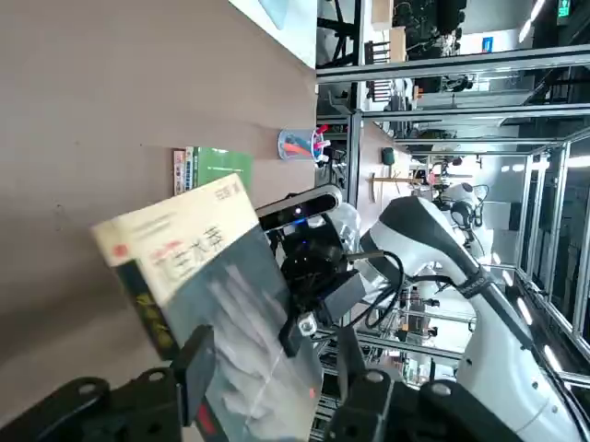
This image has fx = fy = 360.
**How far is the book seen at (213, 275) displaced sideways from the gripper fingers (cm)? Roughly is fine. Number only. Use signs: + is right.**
-6

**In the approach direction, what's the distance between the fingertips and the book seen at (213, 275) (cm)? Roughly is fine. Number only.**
11

